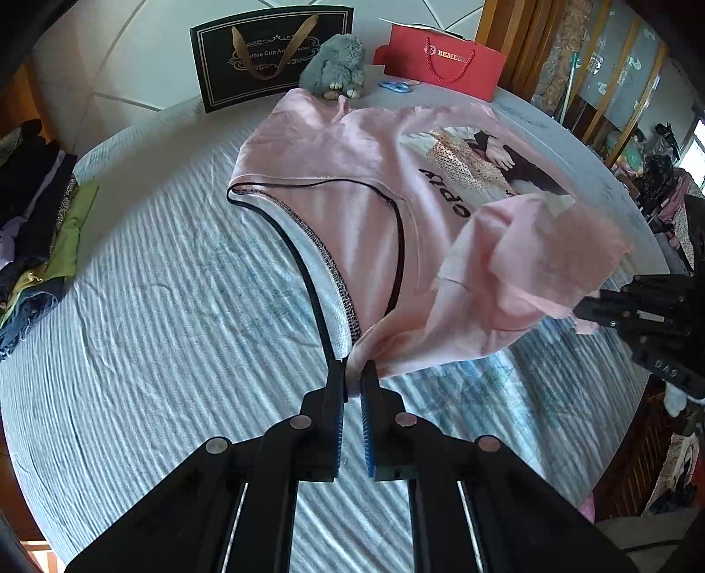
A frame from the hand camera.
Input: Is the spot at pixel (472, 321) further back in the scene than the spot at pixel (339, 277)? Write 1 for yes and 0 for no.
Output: 0
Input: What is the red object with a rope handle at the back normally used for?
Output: carrying purchases or gifts
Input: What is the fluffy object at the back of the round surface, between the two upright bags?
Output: a grey stuffed toy
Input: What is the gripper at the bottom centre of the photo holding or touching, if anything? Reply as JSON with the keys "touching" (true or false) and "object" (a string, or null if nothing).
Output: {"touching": true, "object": "pink garment"}
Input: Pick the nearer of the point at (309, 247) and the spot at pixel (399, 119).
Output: The point at (309, 247).
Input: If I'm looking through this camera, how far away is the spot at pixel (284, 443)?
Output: 6.7 cm.
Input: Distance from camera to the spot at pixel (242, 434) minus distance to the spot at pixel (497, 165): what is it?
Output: -15.4 cm.
